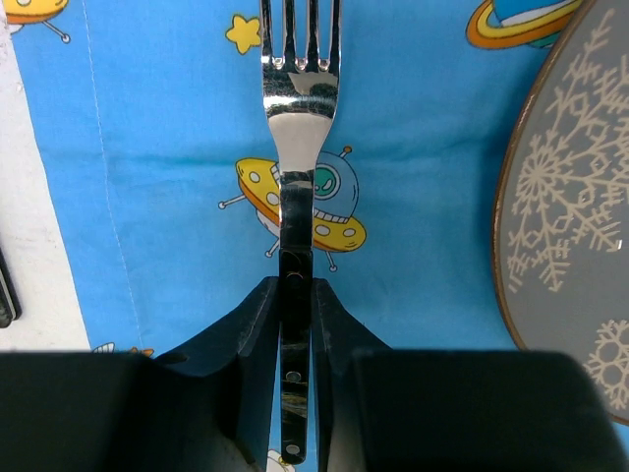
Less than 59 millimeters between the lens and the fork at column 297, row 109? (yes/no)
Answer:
No
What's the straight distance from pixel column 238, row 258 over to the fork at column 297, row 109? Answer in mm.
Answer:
Approx. 70 millimeters
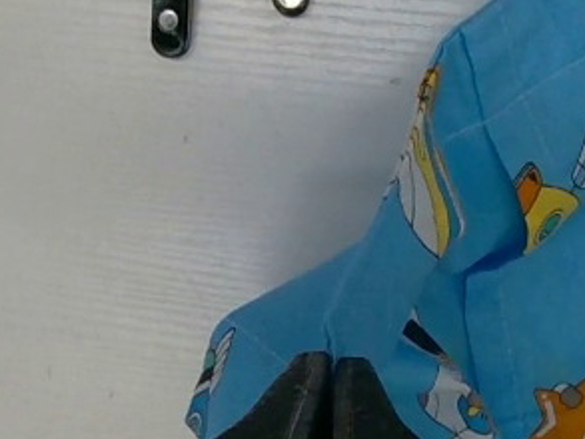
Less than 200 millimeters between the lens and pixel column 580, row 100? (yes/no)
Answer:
No
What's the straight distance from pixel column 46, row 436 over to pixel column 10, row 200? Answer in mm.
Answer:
Approx. 91 millimeters
